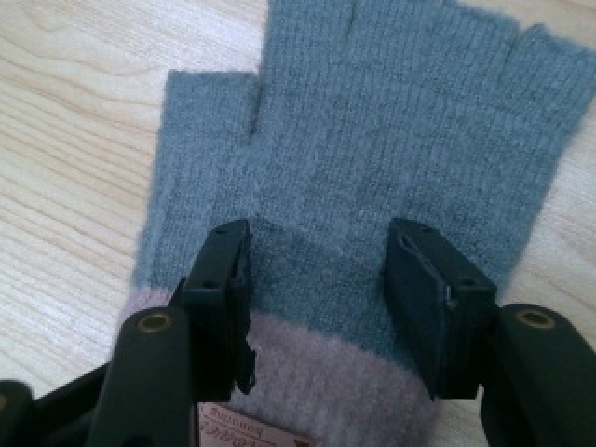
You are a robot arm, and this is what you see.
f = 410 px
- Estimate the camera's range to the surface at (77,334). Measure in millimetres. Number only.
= 117
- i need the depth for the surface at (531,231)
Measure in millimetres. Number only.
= 113
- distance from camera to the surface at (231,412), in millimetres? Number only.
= 113
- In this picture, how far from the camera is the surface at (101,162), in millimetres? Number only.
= 123
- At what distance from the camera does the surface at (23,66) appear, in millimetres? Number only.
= 129
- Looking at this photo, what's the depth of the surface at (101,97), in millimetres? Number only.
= 126
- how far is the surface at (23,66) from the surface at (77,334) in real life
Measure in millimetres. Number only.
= 89
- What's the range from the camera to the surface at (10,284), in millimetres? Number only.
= 120
